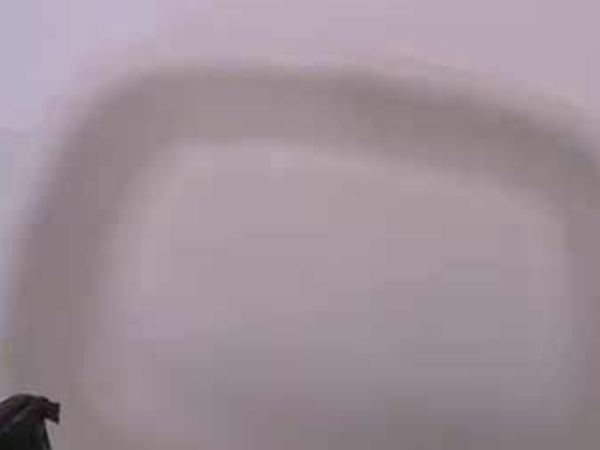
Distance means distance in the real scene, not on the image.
direct distance pixel x=88, y=368–pixel x=382, y=282	0.097 meters
straight-line distance pixel x=235, y=321 to pixel x=185, y=126	0.068 meters
Euclidean pixel x=291, y=153–pixel x=300, y=9	0.061 meters
